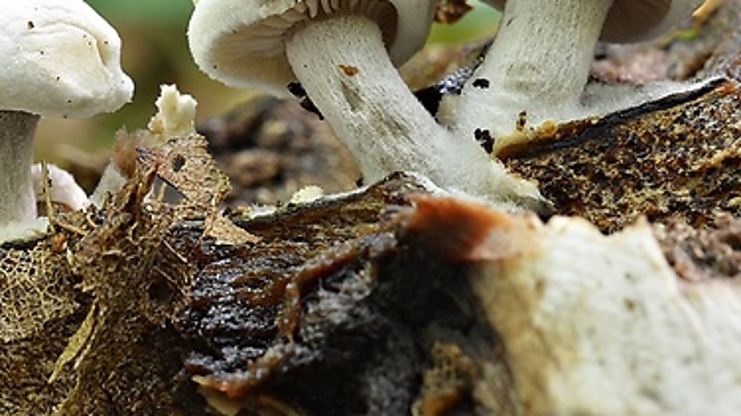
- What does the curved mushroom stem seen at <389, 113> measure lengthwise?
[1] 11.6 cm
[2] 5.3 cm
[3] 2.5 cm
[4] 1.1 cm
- [3] 2.5 cm
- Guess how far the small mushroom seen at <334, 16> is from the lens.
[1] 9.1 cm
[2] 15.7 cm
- [2] 15.7 cm
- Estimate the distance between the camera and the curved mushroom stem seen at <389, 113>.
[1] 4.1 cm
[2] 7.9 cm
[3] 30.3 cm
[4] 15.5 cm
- [4] 15.5 cm
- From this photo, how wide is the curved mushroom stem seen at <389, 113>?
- 0.7 cm
